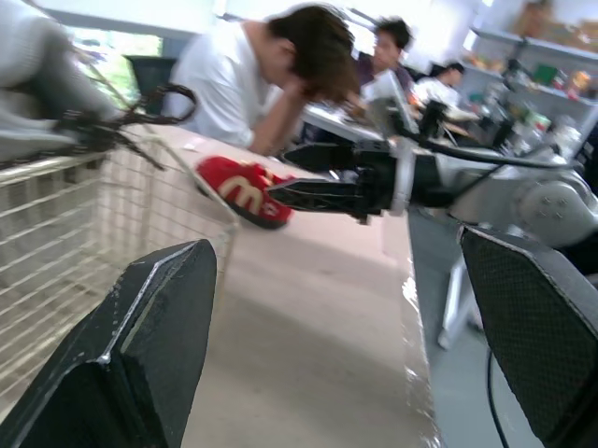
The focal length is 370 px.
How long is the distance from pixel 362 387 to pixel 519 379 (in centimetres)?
22.4

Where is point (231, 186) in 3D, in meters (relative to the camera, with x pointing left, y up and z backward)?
(0.086, 0.046, -0.455)

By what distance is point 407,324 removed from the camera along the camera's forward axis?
1.179 ft

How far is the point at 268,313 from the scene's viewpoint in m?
0.32

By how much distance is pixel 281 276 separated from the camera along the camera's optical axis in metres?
0.37

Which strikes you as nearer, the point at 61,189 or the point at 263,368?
the point at 61,189

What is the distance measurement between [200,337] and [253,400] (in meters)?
0.18

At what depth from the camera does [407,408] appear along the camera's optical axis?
0.27 m

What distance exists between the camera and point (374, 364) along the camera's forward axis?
30.2cm

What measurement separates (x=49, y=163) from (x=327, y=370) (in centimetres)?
22.7

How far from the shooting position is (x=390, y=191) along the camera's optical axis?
0.30 m

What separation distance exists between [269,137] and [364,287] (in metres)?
0.66

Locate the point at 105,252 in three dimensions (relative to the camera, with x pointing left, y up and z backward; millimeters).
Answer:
(157, -23, -293)

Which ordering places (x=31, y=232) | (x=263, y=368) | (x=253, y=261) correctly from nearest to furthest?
(x=31, y=232), (x=263, y=368), (x=253, y=261)

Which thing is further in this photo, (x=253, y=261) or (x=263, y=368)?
(x=253, y=261)

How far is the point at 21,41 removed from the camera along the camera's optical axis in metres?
0.14

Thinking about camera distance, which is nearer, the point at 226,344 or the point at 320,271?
the point at 226,344

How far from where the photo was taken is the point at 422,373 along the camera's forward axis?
309mm

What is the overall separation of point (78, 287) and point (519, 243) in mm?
289

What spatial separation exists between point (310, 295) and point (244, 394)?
0.13m

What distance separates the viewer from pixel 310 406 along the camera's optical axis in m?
0.25

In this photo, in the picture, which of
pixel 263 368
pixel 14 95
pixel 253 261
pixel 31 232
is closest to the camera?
pixel 14 95

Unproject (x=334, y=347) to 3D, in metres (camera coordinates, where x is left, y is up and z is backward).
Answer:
(-0.028, -0.104, -0.307)
